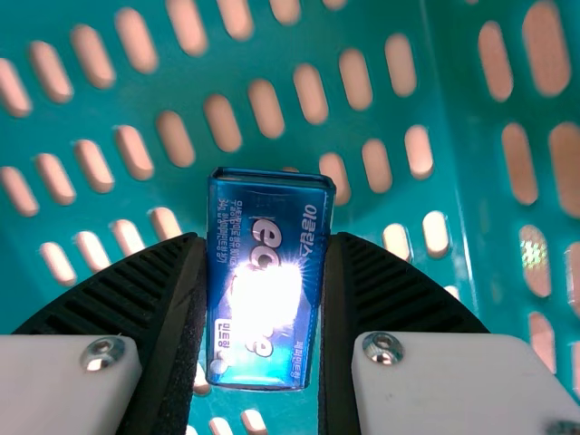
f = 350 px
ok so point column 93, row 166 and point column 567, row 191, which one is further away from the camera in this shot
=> Point column 93, row 166
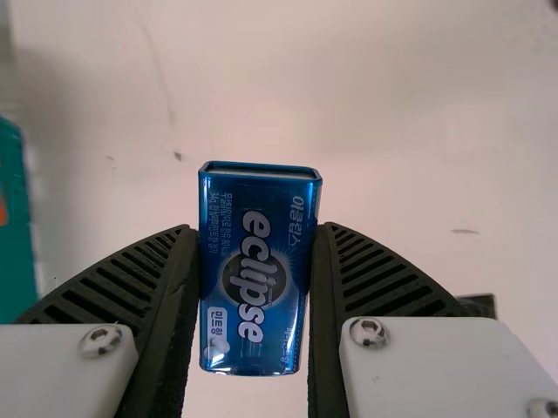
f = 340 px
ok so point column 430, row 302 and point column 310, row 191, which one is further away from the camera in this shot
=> Point column 310, row 191
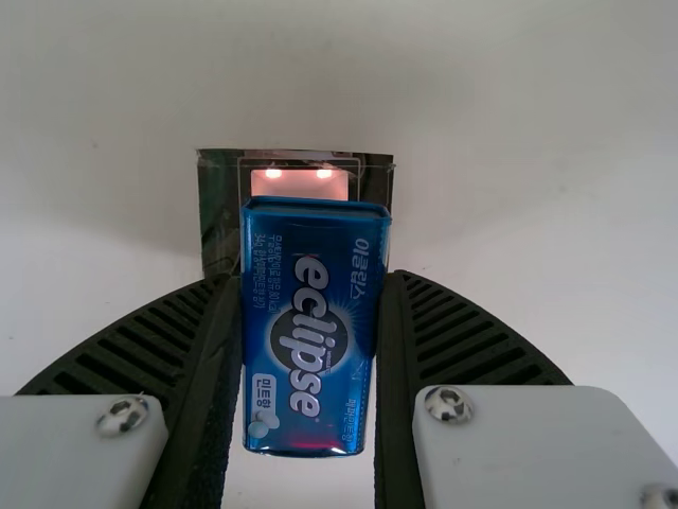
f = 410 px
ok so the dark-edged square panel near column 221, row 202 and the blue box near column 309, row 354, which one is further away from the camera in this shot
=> The dark-edged square panel
